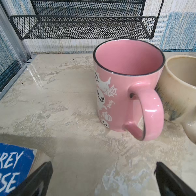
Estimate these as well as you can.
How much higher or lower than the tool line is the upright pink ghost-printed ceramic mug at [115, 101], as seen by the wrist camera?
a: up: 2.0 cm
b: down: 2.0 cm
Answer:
a
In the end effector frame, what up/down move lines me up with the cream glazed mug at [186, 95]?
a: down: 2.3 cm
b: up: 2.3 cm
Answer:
b
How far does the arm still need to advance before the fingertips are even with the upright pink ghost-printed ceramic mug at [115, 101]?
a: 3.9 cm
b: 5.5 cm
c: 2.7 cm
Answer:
b
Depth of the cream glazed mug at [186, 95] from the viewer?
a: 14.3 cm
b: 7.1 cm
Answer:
a
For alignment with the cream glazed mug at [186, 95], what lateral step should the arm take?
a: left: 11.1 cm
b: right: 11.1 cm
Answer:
b
